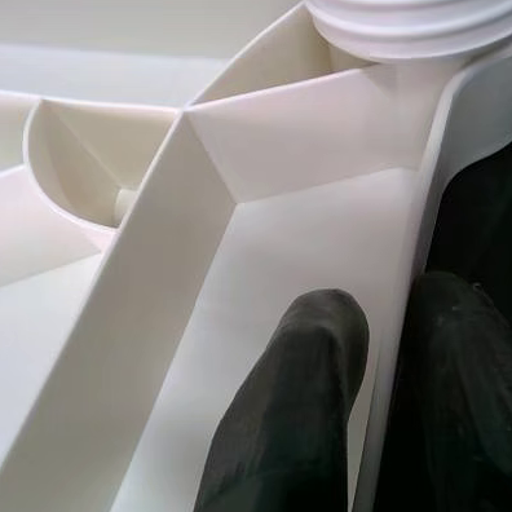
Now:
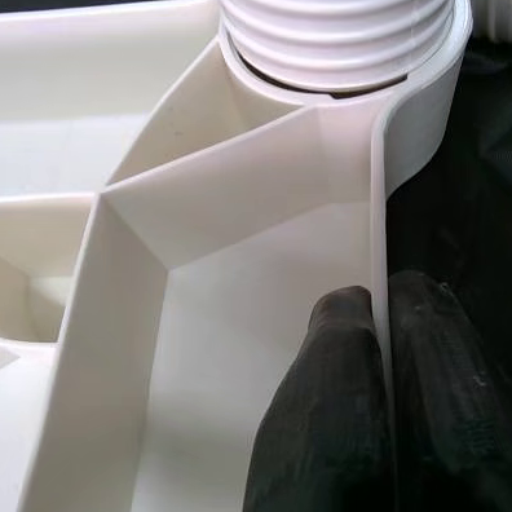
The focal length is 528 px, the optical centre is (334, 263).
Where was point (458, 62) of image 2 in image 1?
moved
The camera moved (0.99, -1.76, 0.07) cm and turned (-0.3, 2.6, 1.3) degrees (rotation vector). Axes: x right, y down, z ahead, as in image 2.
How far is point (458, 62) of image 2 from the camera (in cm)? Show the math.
Same point in image 1: it moved, so can't triangulate
Depth by eye ≈ 12.1 cm
